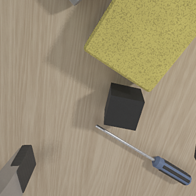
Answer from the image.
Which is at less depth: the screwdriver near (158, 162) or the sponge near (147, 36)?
sponge
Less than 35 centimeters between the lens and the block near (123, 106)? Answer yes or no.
yes
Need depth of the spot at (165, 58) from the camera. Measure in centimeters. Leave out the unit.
16.6
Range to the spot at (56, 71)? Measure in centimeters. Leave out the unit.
21.4
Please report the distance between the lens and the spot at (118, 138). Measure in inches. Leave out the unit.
9.2
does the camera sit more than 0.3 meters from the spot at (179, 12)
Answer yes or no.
no
